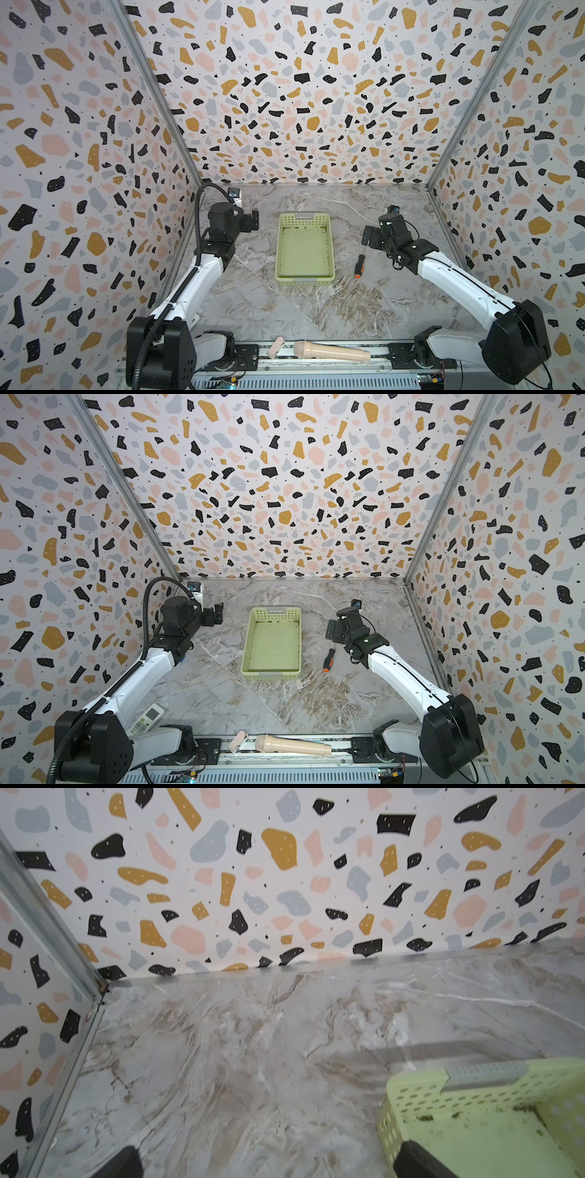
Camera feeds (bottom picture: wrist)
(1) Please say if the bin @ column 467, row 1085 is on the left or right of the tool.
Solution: In this image, the bin @ column 467, row 1085 sits on the gripper's right.
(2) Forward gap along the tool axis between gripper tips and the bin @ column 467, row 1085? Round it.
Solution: In the gripper's forward direction, the gap from the tips to the bin @ column 467, row 1085 measures 14 cm.
